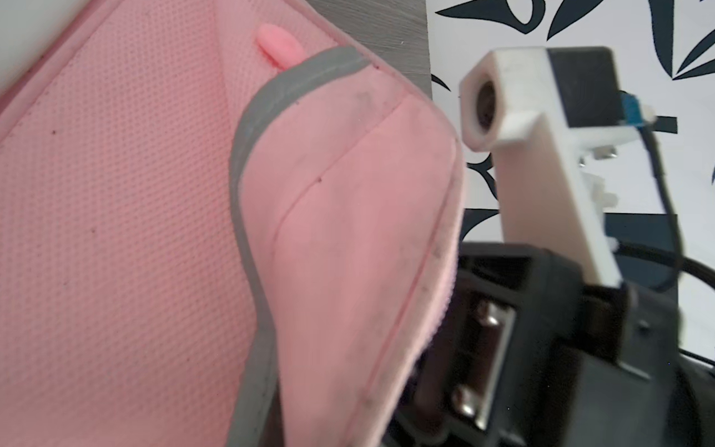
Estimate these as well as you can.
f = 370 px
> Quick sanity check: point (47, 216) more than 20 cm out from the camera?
No.
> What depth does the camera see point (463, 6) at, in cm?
63.2 cm.
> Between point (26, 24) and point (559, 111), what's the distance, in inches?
7.3 in.
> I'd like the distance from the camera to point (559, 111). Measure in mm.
140 mm.
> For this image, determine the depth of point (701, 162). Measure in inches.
21.1 in.
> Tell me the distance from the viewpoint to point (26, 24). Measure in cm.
10.5 cm.
